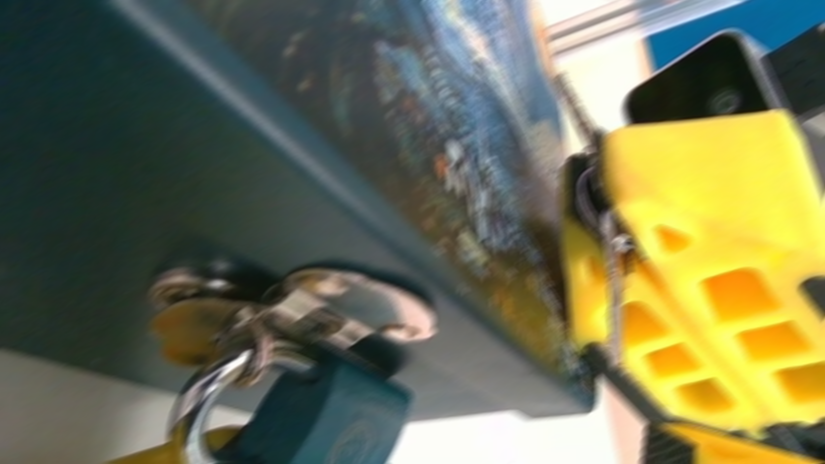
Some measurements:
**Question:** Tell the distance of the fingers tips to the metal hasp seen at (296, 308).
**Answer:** The metal hasp seen at (296, 308) sits 4.4 centimetres from the gripper's fingertips.

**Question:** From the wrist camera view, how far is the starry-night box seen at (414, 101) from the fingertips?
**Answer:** The distance from the fingertips to the starry-night box seen at (414, 101) is 5.9 centimetres.

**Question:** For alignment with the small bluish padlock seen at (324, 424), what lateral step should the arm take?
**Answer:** The lateral move that lines the hand up with the small bluish padlock seen at (324, 424) is 1.9 centimetres to the left.

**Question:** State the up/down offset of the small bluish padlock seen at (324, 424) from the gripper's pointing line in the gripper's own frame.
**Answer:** In the wrist camera image, the vertical offset of the small bluish padlock seen at (324, 424) from the gripper's pointing line is 1.5 centimetres up.

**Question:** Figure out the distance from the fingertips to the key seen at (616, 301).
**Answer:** The distance separating the key seen at (616, 301) from the fingertips is 3.9 centimetres.

